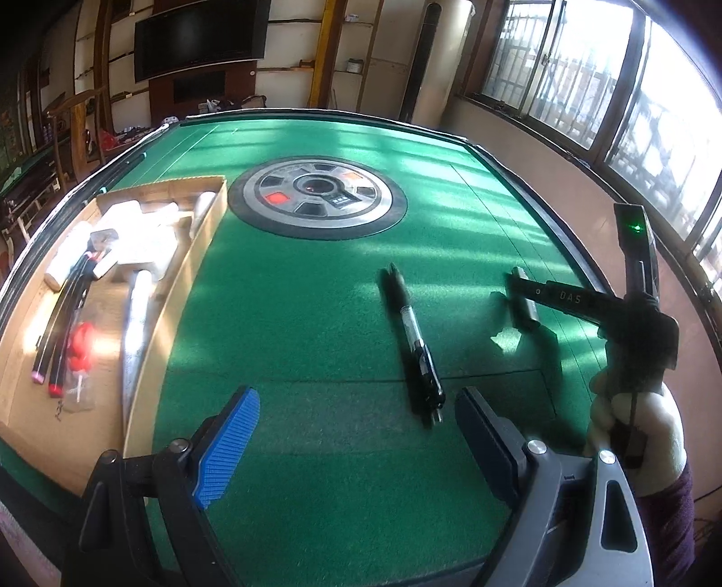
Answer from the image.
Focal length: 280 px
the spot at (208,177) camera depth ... 0.25 m
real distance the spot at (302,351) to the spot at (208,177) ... 0.22 m
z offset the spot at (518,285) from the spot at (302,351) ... 0.06 m
